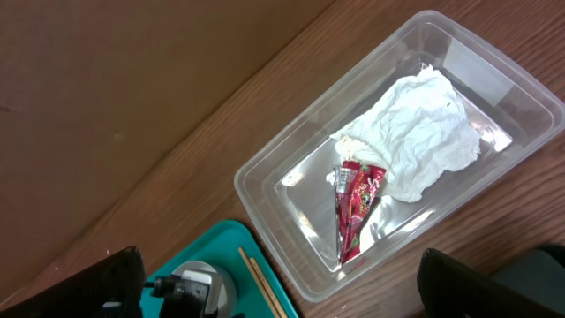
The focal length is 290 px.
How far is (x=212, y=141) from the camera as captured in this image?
21.14 inches

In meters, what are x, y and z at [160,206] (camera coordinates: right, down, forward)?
(-0.234, 0.095, 0.558)

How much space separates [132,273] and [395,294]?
1.225 ft

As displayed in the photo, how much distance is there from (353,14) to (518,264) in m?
0.417

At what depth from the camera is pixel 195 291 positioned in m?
0.314

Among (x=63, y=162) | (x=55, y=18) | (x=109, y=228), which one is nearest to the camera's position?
(x=55, y=18)

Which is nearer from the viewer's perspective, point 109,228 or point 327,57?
point 327,57

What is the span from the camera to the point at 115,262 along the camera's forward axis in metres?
0.080

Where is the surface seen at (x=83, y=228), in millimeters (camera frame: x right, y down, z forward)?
(-427, 153, 617)

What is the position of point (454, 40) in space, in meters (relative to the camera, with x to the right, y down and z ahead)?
(0.195, -0.131, 0.317)

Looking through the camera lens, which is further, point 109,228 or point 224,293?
point 109,228

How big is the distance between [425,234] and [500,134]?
0.155 m

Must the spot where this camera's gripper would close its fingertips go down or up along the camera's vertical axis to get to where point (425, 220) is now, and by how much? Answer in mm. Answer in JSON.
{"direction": "down", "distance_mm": 47}

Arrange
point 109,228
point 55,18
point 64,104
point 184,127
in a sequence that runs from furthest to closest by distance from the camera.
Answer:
1. point 109,228
2. point 184,127
3. point 64,104
4. point 55,18

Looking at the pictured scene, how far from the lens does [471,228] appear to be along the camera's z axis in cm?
35.3

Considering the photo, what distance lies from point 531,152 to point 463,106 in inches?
4.67

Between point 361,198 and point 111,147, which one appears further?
point 111,147

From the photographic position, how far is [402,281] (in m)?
0.372

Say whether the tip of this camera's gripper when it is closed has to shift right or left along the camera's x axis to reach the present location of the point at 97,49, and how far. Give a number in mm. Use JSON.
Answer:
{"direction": "left", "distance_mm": 221}

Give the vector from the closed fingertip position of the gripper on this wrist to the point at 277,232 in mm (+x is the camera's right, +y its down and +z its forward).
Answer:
(-3, 65, 289)

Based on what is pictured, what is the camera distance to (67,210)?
54.4 cm

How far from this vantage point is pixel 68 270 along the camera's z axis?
62.6 cm

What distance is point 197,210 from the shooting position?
20.53 inches

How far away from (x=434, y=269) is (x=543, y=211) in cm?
35.6

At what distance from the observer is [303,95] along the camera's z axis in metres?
0.481

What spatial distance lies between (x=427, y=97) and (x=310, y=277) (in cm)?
29.0

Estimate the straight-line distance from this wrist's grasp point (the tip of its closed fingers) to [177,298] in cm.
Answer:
27.6
